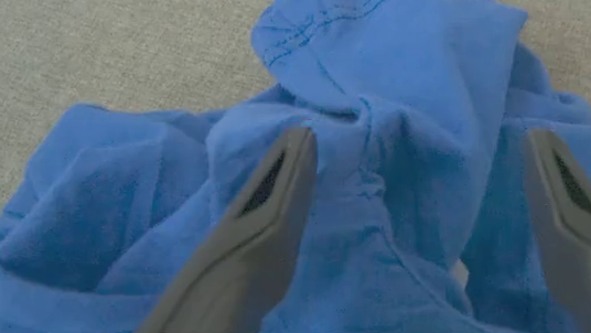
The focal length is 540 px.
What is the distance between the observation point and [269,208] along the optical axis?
0.09 m

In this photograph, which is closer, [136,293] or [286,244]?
[286,244]

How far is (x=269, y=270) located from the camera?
0.296 feet

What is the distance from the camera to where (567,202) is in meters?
0.08

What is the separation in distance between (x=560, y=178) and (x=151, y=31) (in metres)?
0.21

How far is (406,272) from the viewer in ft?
0.39

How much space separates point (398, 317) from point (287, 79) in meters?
0.08

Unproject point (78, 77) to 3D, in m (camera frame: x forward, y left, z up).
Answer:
(0.256, 0.091, 0.039)

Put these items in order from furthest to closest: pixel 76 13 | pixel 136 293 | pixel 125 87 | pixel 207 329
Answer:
pixel 76 13, pixel 125 87, pixel 136 293, pixel 207 329

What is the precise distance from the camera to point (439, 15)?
0.15 metres

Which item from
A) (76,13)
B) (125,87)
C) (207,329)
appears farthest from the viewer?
(76,13)

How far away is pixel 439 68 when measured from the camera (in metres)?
0.14

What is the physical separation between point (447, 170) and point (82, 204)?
8.6 cm

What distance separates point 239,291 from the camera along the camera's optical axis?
82 mm

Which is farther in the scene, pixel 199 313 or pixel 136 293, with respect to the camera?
pixel 136 293

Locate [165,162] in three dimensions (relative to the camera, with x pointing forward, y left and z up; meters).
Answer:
(0.150, 0.032, 0.002)

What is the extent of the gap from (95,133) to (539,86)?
133mm

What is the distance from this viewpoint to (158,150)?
0.15 m

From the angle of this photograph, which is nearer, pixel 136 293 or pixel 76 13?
pixel 136 293

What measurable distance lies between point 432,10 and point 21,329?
4.90 inches

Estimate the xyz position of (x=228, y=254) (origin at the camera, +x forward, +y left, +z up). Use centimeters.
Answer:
(8.6, 0.9, -1.2)

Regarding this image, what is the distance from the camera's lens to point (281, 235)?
91 mm

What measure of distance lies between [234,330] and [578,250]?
4.9 centimetres
